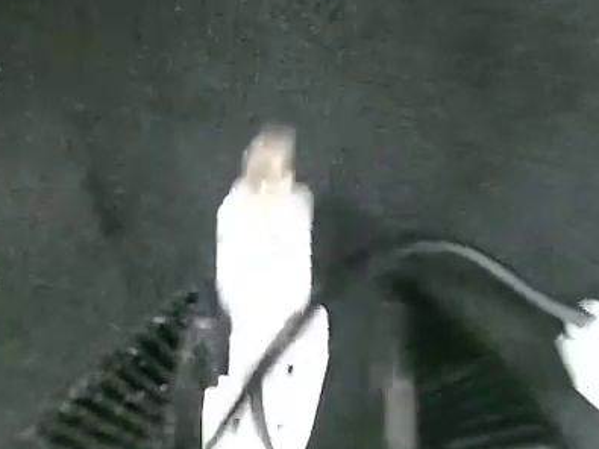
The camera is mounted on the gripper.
farther from viewpoint the spot at 260,53 vs the spot at 175,363 - The spot at 260,53.
camera-to-spot at 375,445 distance - 9.0 inches.
more remote of the spot at 446,14 and the spot at 341,237 - The spot at 341,237.
the spot at 220,188 distance from viewpoint - 7.1 inches.
the spot at 102,43 depth from viewpoint - 6.4 inches.
